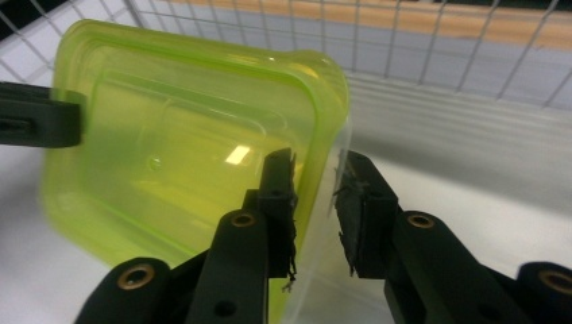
Q: For point x=393, y=139 and the green lid located at x=196, y=142, which is farther from the camera?
A: Point x=393, y=139 sits farther back.
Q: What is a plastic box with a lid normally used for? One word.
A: Storage
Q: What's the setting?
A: A pale surface beside a wire grid
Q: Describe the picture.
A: A black gripper is holding a clear plastic container with a yellow-green lid over a pale surface, with a wire grid behind it.
